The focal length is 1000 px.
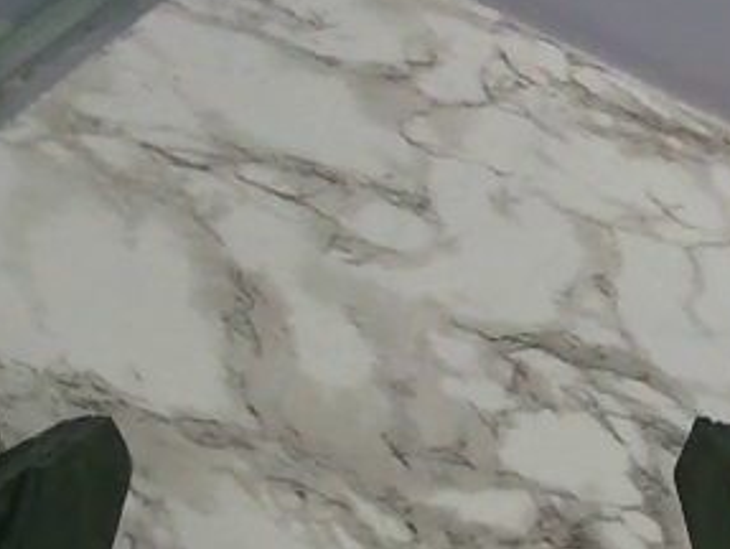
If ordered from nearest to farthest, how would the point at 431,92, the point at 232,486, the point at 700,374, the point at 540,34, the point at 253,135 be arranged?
1. the point at 232,486
2. the point at 700,374
3. the point at 253,135
4. the point at 431,92
5. the point at 540,34

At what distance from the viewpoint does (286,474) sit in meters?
0.35

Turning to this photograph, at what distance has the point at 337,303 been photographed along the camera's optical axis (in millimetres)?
402

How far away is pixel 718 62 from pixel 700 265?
0.14 m

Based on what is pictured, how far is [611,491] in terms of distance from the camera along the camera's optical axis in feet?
1.23

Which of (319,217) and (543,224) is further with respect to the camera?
(543,224)

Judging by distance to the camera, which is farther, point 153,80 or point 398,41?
point 398,41

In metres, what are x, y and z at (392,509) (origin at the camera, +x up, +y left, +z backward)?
(-0.083, -0.010, -0.349)

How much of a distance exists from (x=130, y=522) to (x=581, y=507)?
0.16m

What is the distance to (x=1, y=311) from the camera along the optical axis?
0.37m

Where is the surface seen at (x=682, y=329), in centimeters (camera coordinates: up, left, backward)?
(-2.5, -14.3, -43.6)

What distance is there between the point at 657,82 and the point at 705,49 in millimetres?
33

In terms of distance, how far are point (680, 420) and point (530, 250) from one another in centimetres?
10.1

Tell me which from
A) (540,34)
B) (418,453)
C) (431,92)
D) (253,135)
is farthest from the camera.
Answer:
(540,34)

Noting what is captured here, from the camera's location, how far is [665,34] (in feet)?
1.77

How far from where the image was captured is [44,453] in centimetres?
12.7

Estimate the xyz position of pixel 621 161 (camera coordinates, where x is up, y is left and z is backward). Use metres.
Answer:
(0.058, -0.131, -0.503)

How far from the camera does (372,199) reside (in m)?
0.44

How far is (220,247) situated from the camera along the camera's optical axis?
0.41 metres

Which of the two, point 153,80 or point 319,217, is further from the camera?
point 153,80

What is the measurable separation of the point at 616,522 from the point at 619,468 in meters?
0.02

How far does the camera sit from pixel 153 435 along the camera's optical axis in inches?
13.67

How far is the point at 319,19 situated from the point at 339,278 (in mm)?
170
